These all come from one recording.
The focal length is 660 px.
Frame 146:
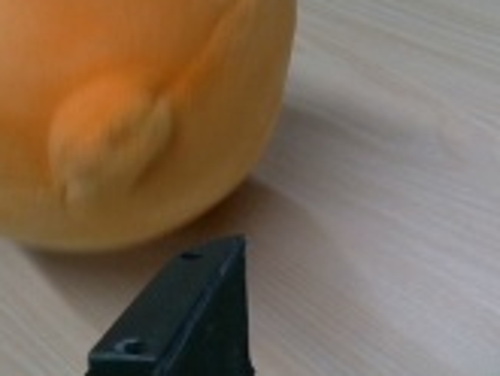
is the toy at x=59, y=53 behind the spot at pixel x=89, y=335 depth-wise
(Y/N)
N
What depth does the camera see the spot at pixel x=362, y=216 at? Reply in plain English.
It's roughly 22.9 centimetres from the lens.
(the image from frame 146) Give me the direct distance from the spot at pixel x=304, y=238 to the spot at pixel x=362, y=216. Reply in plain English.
I get 2.2 centimetres.
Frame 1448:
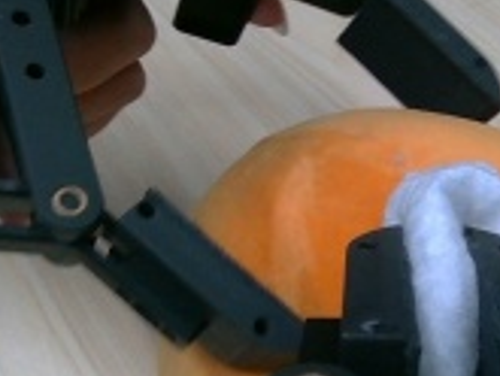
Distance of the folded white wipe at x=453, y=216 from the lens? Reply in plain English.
The folded white wipe at x=453, y=216 sits about 9.3 centimetres away.
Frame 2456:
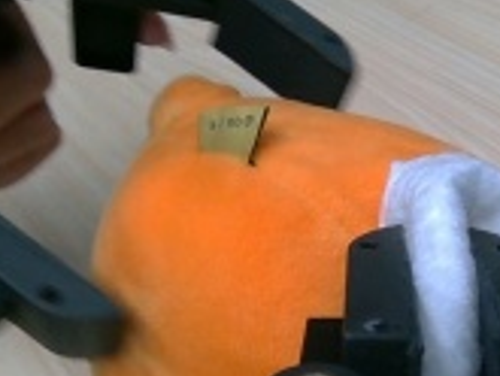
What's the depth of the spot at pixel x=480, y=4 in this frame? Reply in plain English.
Somewhere near 34.8 centimetres.
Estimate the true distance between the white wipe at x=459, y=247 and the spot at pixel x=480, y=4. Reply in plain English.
29.5 centimetres or so.
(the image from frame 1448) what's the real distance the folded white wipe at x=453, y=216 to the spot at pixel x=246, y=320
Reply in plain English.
Around 3.3 centimetres, point to point.
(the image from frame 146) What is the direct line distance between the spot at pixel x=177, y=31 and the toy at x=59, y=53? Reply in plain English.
Best guess: 3.0 centimetres.
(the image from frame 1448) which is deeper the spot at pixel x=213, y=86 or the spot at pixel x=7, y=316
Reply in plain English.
My answer is the spot at pixel x=213, y=86.
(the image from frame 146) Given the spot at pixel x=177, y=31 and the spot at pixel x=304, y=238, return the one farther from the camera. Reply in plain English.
The spot at pixel x=304, y=238, by depth.
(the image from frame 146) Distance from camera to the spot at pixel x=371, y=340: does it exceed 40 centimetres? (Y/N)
N
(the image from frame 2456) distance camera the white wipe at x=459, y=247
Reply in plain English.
Depth: 9.0 centimetres.
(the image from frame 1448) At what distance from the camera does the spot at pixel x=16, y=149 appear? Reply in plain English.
12.5 centimetres.
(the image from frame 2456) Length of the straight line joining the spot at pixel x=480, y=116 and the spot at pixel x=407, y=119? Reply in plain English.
Just about 3.3 centimetres.
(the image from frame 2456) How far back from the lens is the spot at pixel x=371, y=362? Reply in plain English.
Somewhere near 7.1 centimetres.
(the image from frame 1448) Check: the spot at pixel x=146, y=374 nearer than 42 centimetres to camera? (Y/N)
Y
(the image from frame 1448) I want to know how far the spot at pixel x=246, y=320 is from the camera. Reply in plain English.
Somewhere near 9.6 centimetres.
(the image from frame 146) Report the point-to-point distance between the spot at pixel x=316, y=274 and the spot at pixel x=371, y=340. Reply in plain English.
About 3.4 centimetres apart.
